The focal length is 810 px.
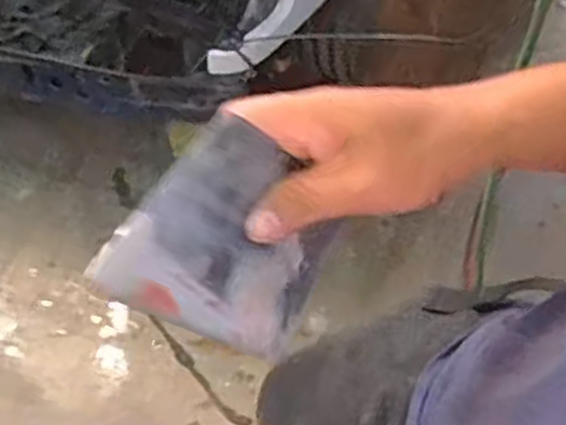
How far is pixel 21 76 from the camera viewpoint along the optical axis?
140.3 cm

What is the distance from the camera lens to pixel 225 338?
412 mm

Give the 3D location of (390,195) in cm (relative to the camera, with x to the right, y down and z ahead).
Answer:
(5.1, -0.8, 38.3)

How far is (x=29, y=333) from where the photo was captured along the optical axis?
1567 millimetres

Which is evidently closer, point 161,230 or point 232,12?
point 161,230

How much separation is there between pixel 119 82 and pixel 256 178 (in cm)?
104.1

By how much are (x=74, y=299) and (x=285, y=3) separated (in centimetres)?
73.6

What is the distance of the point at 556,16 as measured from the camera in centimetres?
209.5

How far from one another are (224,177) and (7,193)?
1.534 m

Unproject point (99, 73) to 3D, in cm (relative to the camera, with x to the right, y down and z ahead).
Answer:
(-31.5, -23.8, 138.2)

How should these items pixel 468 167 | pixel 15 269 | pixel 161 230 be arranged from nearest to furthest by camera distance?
pixel 161 230
pixel 468 167
pixel 15 269

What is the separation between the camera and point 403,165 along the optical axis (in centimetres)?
37.9

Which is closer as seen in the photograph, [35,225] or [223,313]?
[223,313]

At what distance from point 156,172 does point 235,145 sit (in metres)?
1.370

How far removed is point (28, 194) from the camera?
69.75 inches

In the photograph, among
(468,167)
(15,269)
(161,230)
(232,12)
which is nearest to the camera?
(161,230)

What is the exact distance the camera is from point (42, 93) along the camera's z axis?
143.4 cm

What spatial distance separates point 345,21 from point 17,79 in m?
0.583

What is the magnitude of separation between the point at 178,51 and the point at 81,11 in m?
0.178

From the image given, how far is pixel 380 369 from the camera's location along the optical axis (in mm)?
720

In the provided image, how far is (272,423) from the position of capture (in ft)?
2.862

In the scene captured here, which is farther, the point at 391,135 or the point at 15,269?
the point at 15,269

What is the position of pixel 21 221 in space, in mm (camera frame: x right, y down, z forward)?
(-565, 20, 1733)
